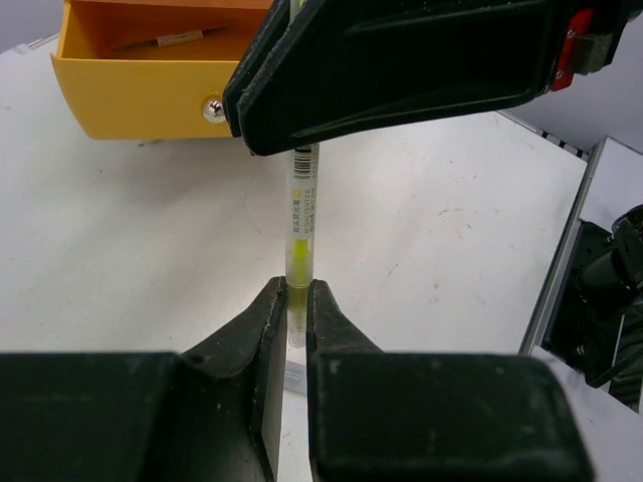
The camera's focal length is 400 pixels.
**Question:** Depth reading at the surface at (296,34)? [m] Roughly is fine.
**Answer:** 0.09 m

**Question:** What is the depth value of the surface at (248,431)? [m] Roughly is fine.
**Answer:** 0.07 m

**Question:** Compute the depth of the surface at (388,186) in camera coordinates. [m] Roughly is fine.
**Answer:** 0.50 m

